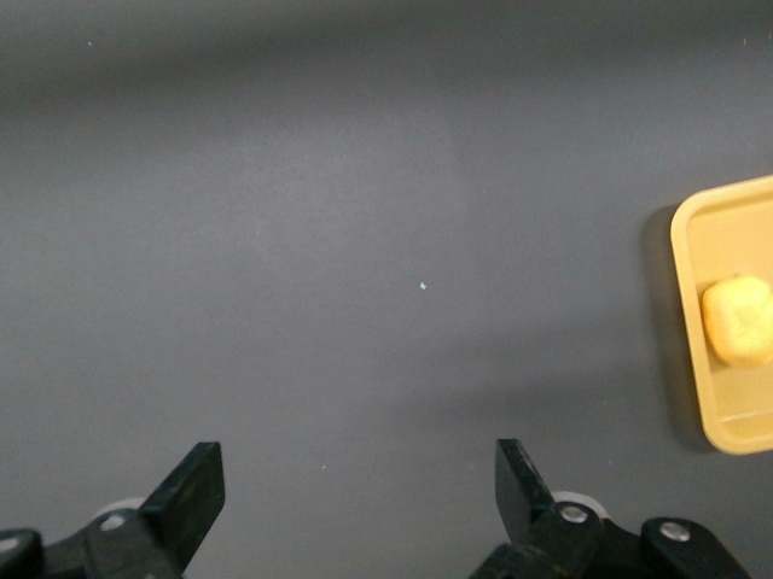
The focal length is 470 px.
EE vertical move in image to aim at the apple:
up
required lateral move for the apple:
right
jaw tips to the apple forward along the gripper's pointing direction:
26.9 centimetres
